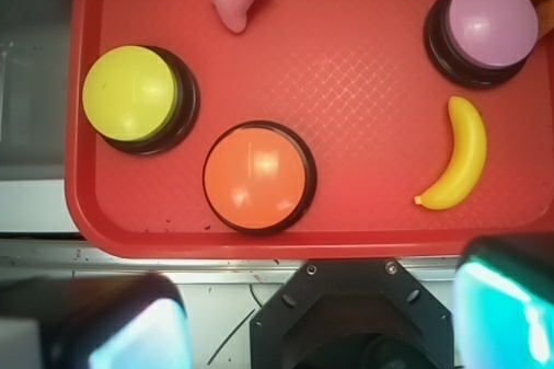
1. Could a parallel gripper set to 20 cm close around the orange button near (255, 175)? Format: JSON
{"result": true}
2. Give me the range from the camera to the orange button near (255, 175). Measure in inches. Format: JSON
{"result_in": 10.1}
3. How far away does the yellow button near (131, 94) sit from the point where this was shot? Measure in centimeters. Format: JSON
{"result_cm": 26.0}
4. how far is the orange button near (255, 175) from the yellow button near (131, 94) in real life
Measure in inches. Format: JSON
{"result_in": 4.3}
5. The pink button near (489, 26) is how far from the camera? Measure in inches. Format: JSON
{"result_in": 10.3}
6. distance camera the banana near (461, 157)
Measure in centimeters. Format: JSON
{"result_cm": 27.2}
